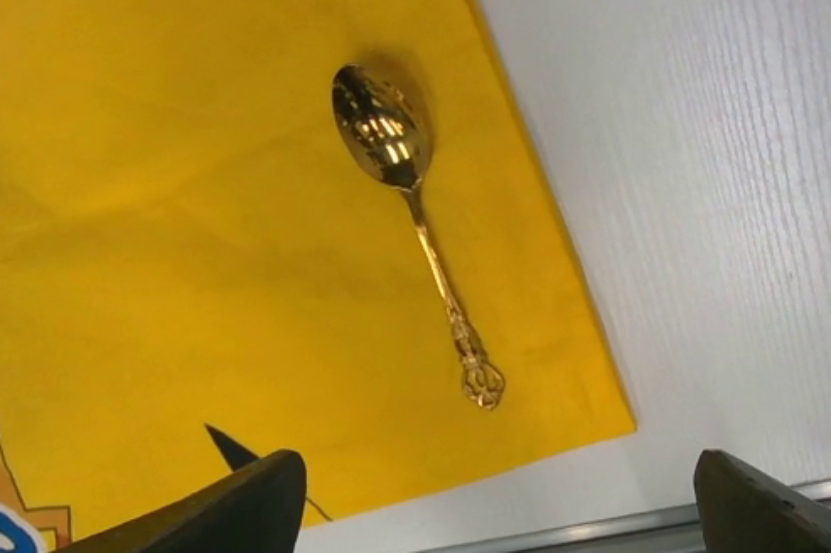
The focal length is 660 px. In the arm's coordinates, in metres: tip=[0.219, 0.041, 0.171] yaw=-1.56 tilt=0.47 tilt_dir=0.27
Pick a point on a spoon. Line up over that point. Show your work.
Spoon: pixel (388, 140)
Going straight down, the gripper lands at: (548, 270)
Error right in the picture ~ -0.062 m
Error up in the picture ~ 0.056 m
Picture right, in the arm's axes = (cos(yaw), sin(yaw)) = (cos(-1.56), sin(-1.56)) = (0.011, -1.000)
Picture up, in the arm's axes = (-sin(yaw), cos(yaw)) = (1.000, 0.011)
Move = error right * picture right + error up * picture up = -0.062 * (0.011, -1.000) + 0.056 * (1.000, 0.011) = (0.055, 0.063) m
Goal = tip + move = (0.219, 0.041) + (0.055, 0.063) = (0.274, 0.104) m
Distance to move = sqrt(0.055**2 + 0.063**2) = 0.084 m
Lined up to begin with (within 0.02 m)? 0.084 >= 0.02, so no
